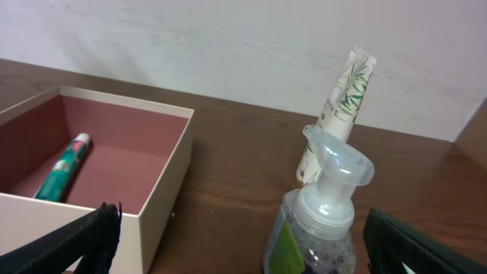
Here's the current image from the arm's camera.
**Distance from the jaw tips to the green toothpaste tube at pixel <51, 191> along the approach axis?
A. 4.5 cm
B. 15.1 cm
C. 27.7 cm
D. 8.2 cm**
B. 15.1 cm

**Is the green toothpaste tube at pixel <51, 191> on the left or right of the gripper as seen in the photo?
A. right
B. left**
B. left

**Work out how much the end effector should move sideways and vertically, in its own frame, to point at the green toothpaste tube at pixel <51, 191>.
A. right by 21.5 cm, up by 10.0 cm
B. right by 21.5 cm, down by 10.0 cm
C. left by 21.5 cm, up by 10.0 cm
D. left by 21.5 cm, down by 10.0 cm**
D. left by 21.5 cm, down by 10.0 cm

